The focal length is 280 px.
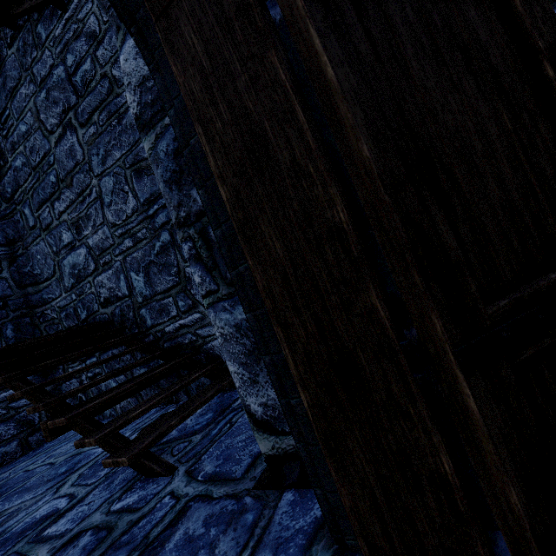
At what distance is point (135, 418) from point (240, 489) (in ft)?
4.77

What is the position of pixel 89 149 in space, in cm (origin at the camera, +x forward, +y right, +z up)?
(448, -305, 207)

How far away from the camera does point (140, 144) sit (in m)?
3.98

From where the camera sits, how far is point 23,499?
287cm

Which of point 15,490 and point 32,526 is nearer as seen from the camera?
point 32,526

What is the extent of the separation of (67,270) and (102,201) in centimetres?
168

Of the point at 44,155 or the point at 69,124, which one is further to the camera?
the point at 44,155

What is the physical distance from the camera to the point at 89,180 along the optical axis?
4.57 m

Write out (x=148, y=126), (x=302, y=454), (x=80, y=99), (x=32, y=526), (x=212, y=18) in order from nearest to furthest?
1. (x=212, y=18)
2. (x=302, y=454)
3. (x=148, y=126)
4. (x=32, y=526)
5. (x=80, y=99)

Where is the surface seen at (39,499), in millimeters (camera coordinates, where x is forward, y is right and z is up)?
(2697, -2314, -2145)

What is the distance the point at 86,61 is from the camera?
14.0 ft

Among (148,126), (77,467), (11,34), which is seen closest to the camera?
(148,126)

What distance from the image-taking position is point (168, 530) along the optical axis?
5.05ft

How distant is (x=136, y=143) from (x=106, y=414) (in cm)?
479

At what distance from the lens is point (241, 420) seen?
8.74 ft

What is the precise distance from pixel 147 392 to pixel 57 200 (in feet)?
12.4

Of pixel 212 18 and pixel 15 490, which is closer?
pixel 212 18

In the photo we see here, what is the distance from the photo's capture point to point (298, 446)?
3.60 ft

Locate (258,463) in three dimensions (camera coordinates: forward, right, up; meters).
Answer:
(1.83, -0.13, -1.22)

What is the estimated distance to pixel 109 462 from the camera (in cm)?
221

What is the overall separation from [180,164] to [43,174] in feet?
17.1

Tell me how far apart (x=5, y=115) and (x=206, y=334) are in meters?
6.07

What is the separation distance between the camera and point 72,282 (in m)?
5.14
